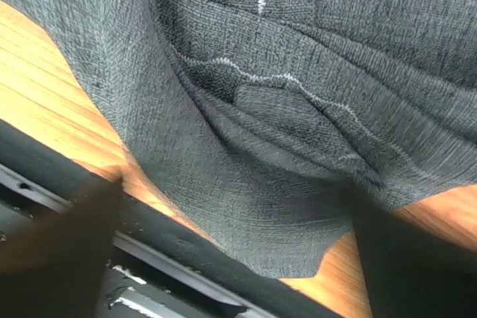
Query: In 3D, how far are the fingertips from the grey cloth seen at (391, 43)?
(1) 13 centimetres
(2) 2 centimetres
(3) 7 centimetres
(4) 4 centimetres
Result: 3
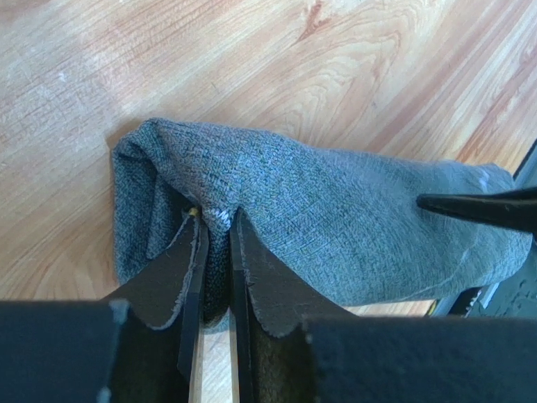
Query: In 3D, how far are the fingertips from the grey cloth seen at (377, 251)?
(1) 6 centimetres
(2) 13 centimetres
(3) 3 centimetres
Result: 1
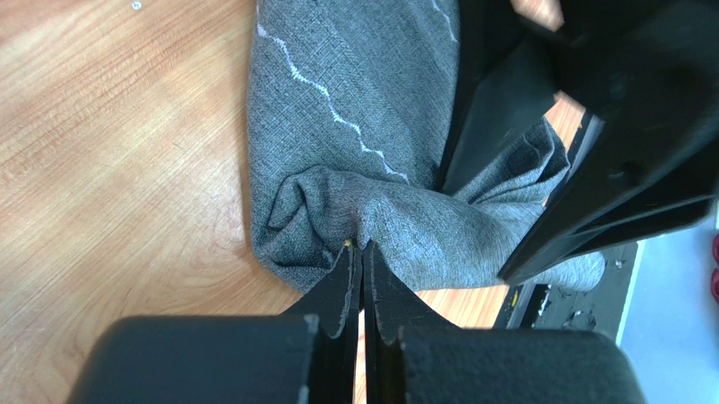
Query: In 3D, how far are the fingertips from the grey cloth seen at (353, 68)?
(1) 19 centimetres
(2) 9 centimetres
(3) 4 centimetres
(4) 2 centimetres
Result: 2
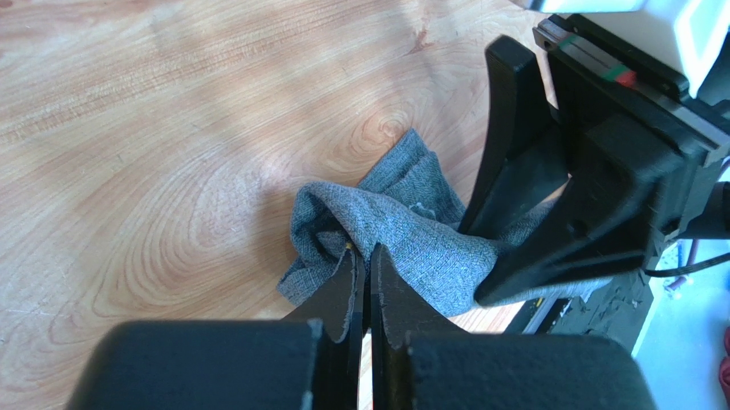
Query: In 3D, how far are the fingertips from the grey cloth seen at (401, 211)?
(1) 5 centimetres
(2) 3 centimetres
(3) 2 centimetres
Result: 2
